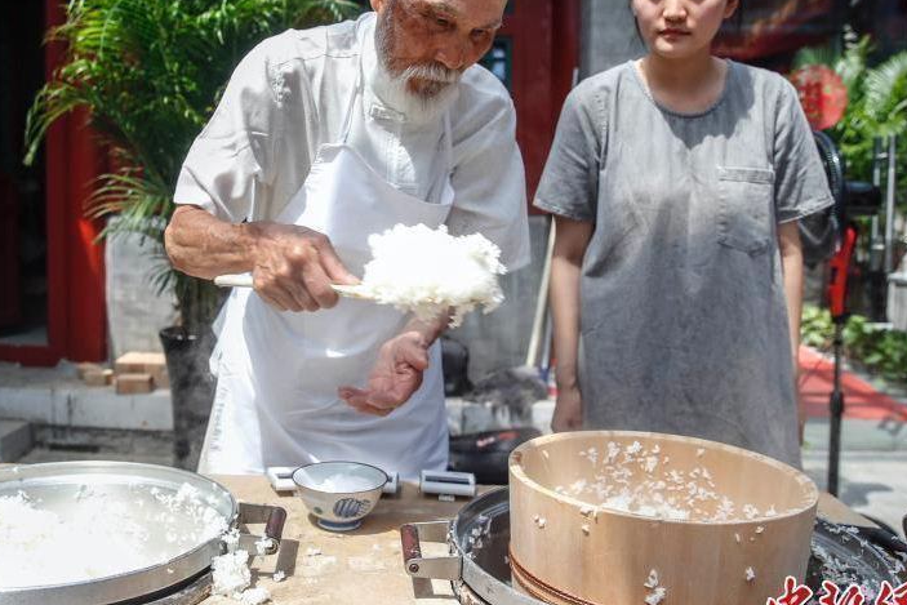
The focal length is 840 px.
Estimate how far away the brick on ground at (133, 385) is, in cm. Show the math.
Endpoints: (113, 384), (154, 383)
Real size ≈ 26.9 cm
Apparent size = √((154 - 113)² + (384 - 383)²) = 41 px
Depth = focal length · real size / apparent size = 840 · 26.9 / 41 = 551.1 cm
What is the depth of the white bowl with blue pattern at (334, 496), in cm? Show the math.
Endpoints: (292, 479), (388, 479)
Real size ≈ 17.8 cm
Apparent size = 388 - 292 = 96 px
Depth = focal length · real size / apparent size = 840 · 17.8 / 96 = 155.8 cm
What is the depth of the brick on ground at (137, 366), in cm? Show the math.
Endpoints: (112, 367), (166, 369)
Real size ≈ 35.5 cm
Apparent size = √((166 - 112)² + (369 - 367)²) = 54 px
Depth = focal length · real size / apparent size = 840 · 35.5 / 54 = 552.2 cm
